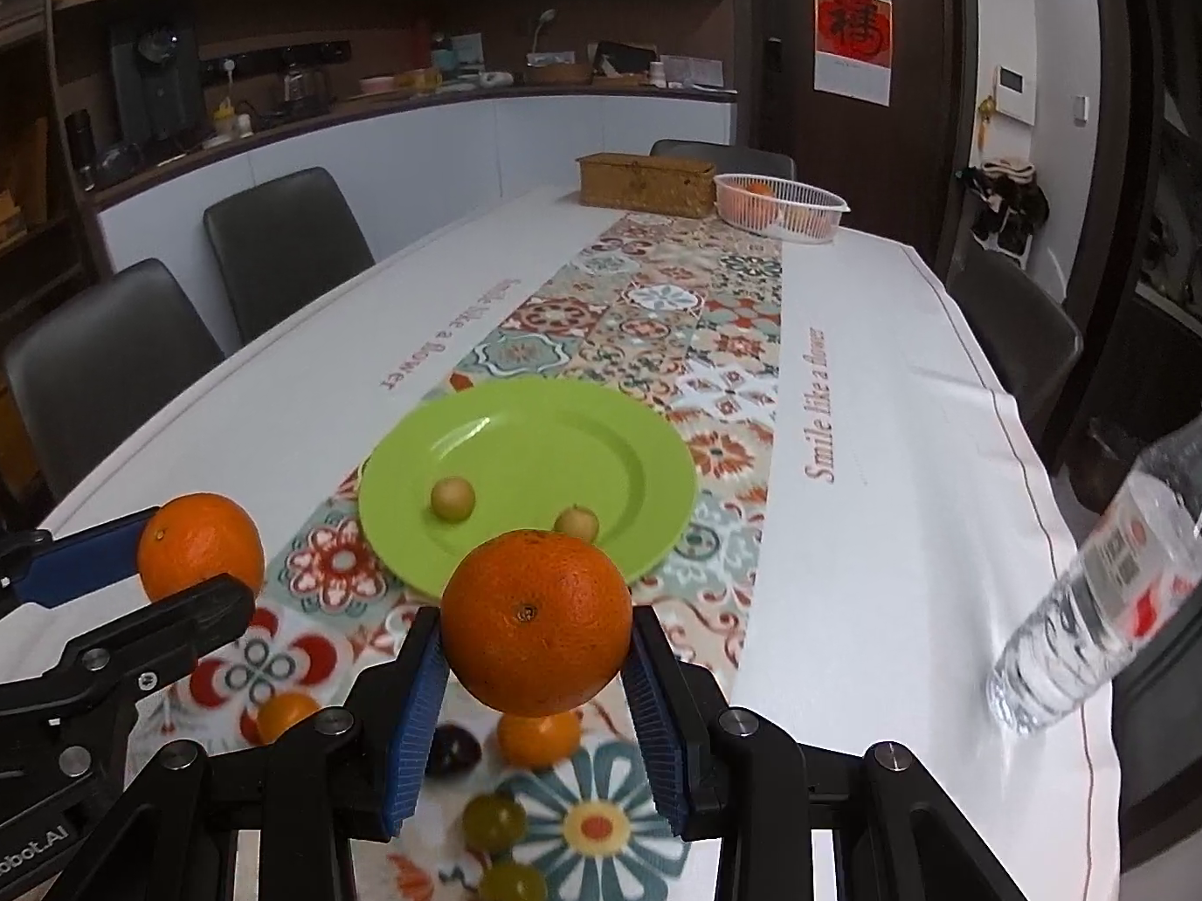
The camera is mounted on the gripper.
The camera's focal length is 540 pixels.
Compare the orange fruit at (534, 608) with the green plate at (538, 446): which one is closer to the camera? orange fruit
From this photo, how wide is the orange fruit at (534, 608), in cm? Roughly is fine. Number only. 4
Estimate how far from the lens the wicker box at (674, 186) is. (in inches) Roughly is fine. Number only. 34
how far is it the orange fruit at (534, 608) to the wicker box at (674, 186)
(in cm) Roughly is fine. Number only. 98
